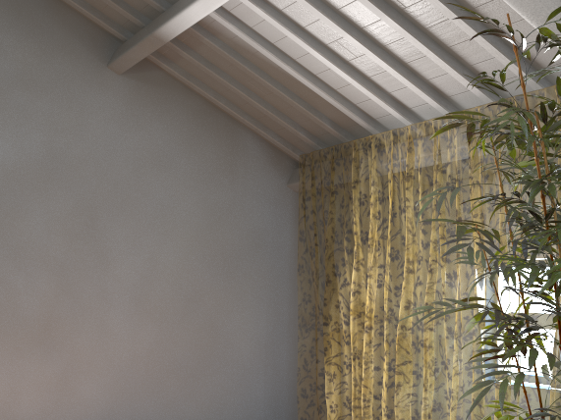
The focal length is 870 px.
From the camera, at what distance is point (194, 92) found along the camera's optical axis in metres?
7.88

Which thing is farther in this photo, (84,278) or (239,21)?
(84,278)

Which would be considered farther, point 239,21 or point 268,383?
point 268,383

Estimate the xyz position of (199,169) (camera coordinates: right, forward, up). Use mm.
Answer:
(-725, 7841, 365)

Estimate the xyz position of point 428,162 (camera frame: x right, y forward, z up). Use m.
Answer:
(2.61, 15.49, 0.83)

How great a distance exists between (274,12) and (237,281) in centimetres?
278

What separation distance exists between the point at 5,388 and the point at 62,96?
2.44m

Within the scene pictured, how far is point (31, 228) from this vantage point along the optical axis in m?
7.06

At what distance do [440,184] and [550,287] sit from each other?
769 inches

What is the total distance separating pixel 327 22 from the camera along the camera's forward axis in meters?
5.78

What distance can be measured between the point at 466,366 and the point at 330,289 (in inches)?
435

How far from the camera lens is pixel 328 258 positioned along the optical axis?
2642 centimetres

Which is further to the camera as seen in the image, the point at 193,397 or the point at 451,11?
the point at 193,397

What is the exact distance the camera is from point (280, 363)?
26.5 feet

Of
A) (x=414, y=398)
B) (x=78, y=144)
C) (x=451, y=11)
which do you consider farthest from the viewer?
(x=414, y=398)

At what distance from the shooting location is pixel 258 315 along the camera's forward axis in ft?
26.3

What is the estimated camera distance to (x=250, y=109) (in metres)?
7.71

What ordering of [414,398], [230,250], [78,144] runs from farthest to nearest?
1. [414,398]
2. [230,250]
3. [78,144]

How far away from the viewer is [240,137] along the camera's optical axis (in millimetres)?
8066

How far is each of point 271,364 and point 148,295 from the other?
1370 mm

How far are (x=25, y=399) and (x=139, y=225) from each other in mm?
1740

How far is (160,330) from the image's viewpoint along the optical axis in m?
7.53

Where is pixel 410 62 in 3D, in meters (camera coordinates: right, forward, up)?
(0.87, 5.93, 0.99)
